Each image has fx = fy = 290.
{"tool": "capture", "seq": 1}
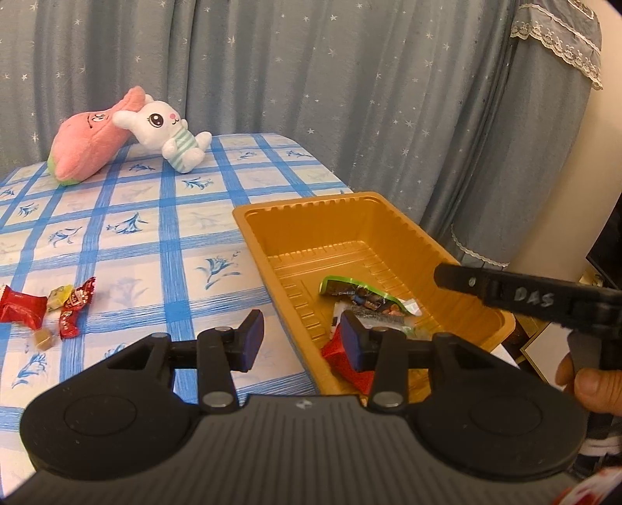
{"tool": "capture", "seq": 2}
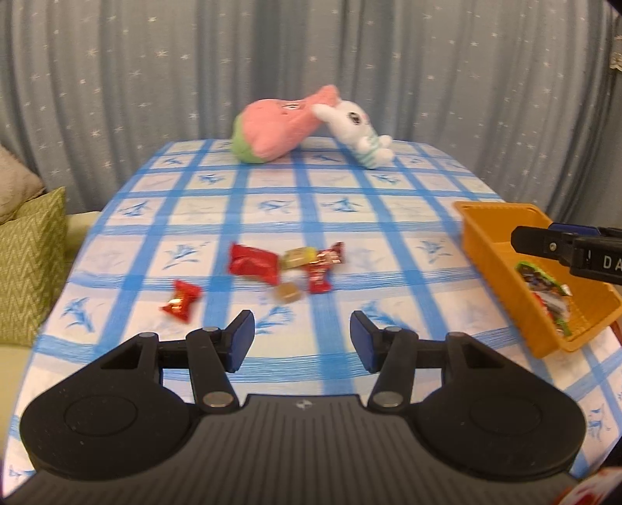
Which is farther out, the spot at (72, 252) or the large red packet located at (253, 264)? I think the spot at (72, 252).
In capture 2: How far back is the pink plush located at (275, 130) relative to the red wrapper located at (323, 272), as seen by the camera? It's 18.8 cm deeper.
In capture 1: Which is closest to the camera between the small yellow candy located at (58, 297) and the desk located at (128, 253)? The small yellow candy is nearer.
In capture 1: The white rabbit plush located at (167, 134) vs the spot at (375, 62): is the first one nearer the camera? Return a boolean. True
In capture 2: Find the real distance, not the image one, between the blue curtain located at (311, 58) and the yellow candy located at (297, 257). They're about 54.8 cm apart.
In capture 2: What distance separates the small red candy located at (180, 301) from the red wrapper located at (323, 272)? I'd say 15.6 cm.
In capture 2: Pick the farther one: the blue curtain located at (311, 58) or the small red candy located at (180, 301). The farther one is the blue curtain.
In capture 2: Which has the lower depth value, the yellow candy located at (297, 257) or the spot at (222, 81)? The yellow candy located at (297, 257), it seems.
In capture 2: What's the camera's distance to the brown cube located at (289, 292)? The brown cube located at (289, 292) sits about 30.2 cm away.
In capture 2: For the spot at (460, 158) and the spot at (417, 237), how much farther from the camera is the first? Just about 45.7 cm.
